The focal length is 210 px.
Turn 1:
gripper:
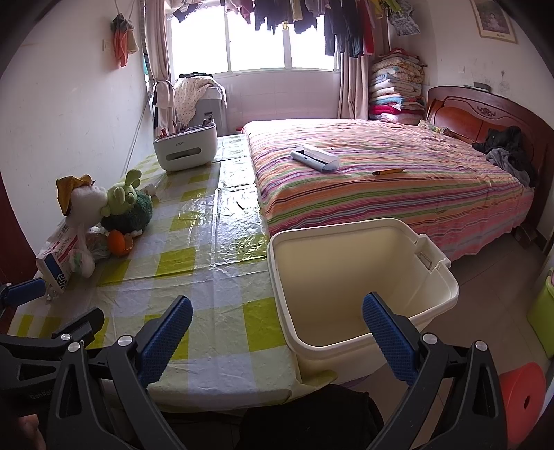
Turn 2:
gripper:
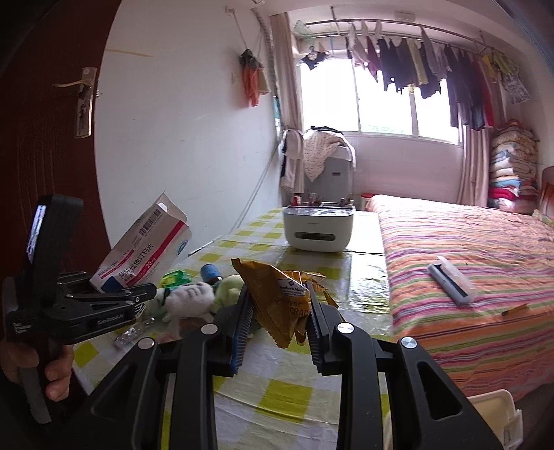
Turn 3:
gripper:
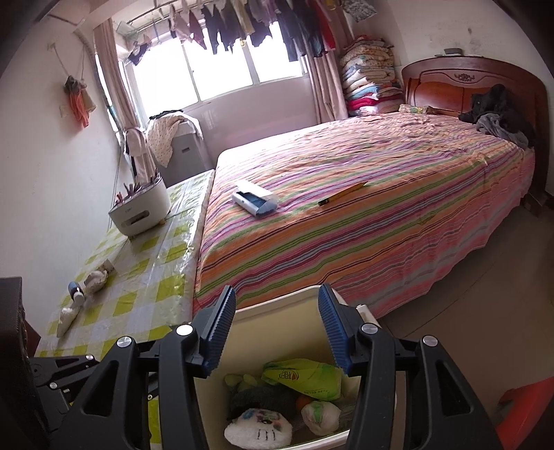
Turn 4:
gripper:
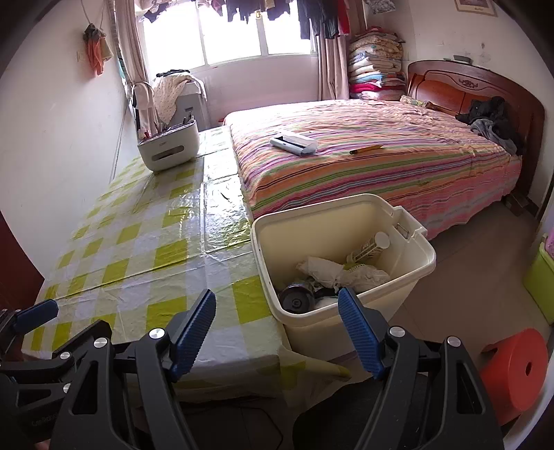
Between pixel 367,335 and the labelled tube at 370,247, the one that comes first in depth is pixel 367,335.
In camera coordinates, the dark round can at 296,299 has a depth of 23.7 centimeters.
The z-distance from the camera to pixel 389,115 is 92.5 centimeters.
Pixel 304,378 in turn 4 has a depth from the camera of 18.7 centimeters.
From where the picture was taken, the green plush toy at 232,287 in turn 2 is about 28.4 centimeters away.
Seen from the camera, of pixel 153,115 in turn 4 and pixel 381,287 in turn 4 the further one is pixel 153,115 in turn 4.
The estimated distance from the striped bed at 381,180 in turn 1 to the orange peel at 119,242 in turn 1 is 53.9 centimeters.
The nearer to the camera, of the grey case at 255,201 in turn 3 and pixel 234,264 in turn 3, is pixel 234,264 in turn 3.
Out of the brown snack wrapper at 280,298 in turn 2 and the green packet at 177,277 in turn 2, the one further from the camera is the green packet.
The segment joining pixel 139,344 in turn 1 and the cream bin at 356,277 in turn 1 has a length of 32.5 centimeters.
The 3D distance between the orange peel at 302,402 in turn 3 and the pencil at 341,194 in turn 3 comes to 36.8 centimeters.
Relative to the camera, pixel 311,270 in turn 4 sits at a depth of 34.7 centimeters.
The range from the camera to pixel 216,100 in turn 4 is 226.1 centimeters.
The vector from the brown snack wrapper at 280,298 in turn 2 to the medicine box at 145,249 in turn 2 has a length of 17.5 centimeters.
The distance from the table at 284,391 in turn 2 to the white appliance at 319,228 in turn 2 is 41.6 centimeters.
